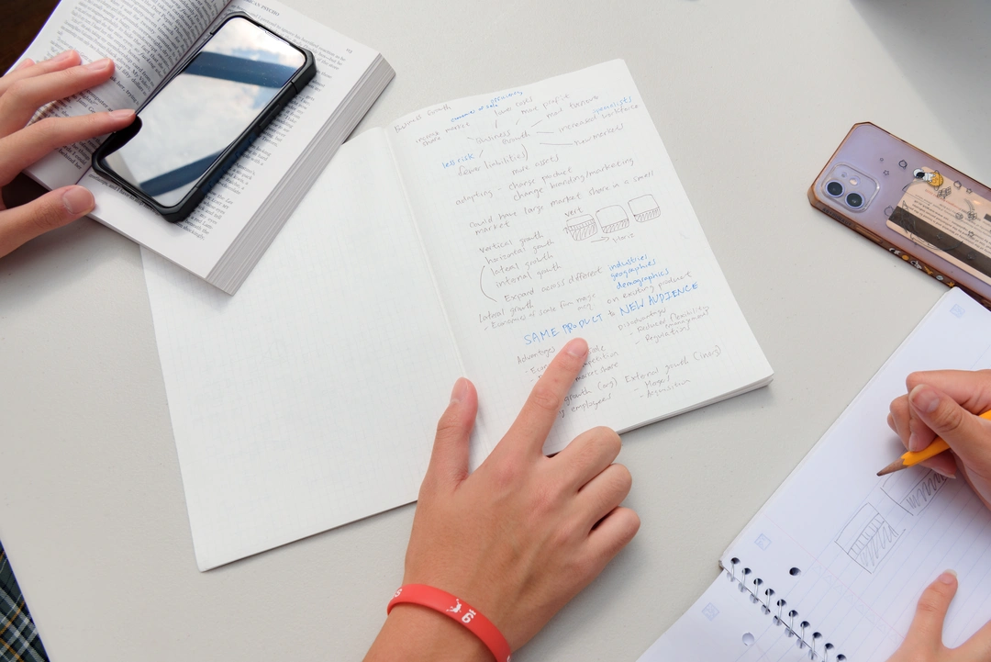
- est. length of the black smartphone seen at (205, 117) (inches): 5.9
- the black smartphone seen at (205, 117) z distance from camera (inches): 19.0
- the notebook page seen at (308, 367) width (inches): 8.2
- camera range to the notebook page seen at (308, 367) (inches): 18.4
